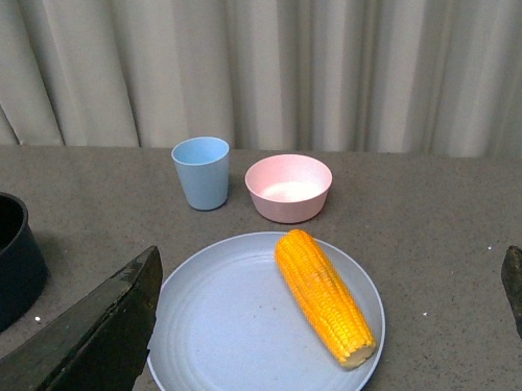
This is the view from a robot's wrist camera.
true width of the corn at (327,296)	4.8 cm
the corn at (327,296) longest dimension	15.0 cm
